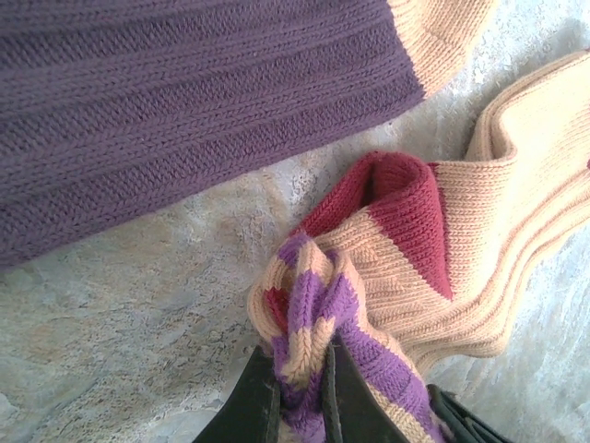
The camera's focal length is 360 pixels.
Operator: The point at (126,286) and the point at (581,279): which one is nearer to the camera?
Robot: The point at (126,286).
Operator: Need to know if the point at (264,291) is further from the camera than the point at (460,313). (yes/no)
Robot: No.
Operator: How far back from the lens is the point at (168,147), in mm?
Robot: 71 mm.
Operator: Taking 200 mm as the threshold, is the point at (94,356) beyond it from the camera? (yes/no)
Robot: No.
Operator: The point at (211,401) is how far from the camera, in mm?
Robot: 102 mm.
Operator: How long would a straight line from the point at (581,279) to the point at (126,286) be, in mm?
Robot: 245 mm.
